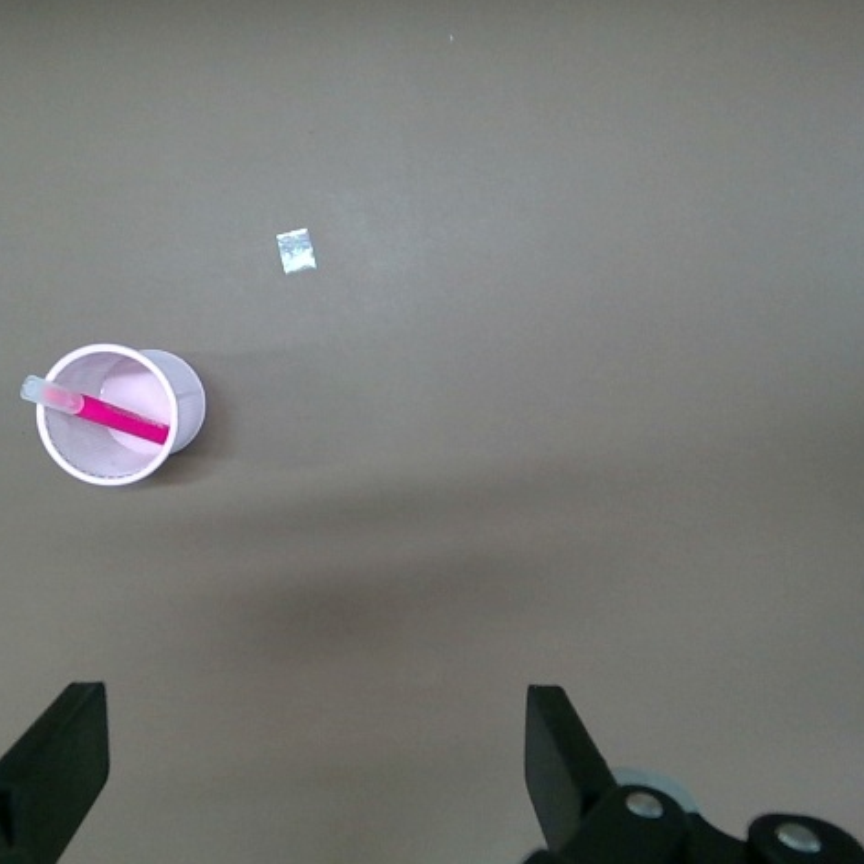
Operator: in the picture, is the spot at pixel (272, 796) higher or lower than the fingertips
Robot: Lower
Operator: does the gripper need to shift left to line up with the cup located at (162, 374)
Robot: Yes
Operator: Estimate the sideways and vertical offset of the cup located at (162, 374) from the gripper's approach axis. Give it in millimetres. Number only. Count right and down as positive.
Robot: (-116, -74)
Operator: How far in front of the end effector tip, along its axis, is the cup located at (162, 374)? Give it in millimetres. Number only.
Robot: 285
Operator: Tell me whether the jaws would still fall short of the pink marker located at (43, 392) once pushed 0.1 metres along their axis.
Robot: Yes
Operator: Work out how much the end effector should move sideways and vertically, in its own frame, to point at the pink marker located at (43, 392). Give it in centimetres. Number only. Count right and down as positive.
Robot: (-18.6, -6.3)
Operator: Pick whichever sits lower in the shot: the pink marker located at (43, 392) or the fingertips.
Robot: The fingertips
